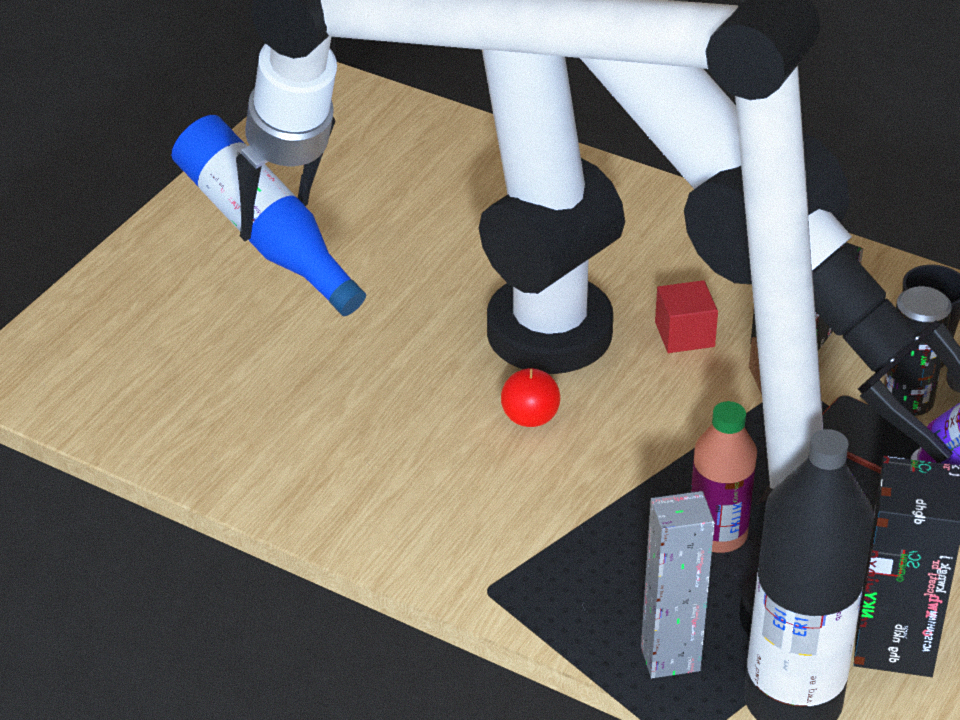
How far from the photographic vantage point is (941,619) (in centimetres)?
189.8

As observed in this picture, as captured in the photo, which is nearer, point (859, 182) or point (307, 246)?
point (307, 246)

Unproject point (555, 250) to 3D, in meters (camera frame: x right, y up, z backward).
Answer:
(0.074, 0.108, -2.148)

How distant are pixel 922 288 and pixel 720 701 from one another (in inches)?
19.21

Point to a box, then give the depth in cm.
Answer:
(676, 583), 187.1 cm

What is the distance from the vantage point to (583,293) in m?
2.245

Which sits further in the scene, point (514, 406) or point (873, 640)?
point (514, 406)

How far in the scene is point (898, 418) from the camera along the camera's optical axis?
1.909 meters

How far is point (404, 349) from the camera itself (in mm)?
2290

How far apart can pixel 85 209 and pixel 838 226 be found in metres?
1.866

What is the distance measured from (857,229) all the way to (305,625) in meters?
1.179

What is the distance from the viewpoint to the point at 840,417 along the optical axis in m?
2.194

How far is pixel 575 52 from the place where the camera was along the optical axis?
167.6 centimetres

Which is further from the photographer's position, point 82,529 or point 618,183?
point 82,529

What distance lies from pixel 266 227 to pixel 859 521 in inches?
23.95

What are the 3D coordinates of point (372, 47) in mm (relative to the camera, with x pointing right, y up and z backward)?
(-191, 556, -3878)

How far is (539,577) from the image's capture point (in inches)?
80.43

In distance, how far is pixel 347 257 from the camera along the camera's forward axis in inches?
94.73

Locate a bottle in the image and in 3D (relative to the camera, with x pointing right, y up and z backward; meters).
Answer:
(726, 474), at (0.226, -0.105, -1.998)
